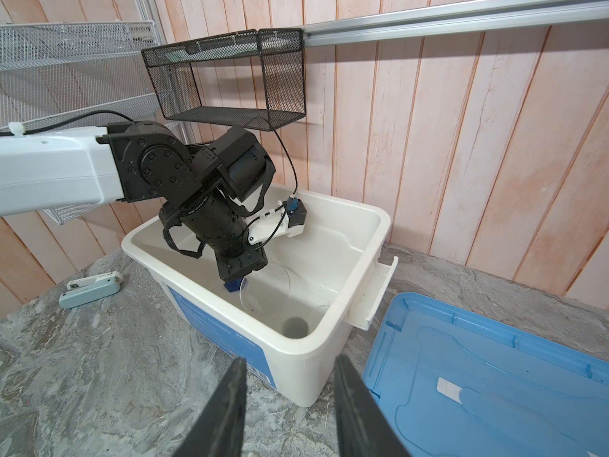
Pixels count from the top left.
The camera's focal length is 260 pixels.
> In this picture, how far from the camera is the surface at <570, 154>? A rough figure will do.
The camera is 37 cm from the surface at <570, 154>.
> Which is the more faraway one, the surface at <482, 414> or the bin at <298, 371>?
I think the surface at <482, 414>.
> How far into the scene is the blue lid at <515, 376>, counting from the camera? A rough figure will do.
It's roughly 35 cm from the lens.
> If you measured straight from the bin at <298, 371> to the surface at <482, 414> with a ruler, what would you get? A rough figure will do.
About 24 cm apart.
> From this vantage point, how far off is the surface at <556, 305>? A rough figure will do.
Looks like 43 cm.
